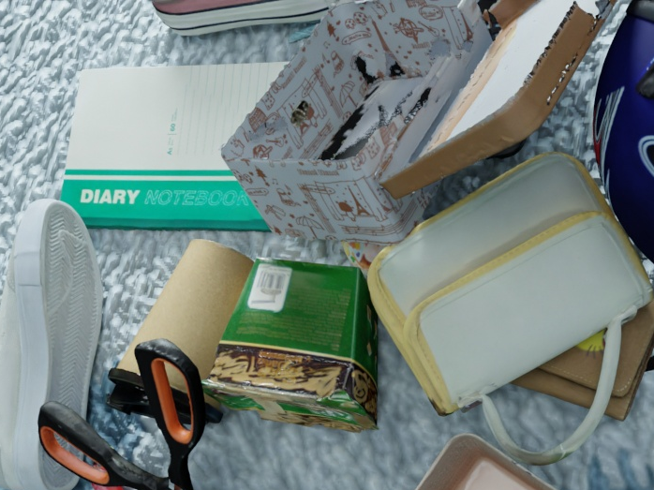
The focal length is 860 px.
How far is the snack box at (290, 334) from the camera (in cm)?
62.2
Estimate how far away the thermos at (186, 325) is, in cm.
66.7
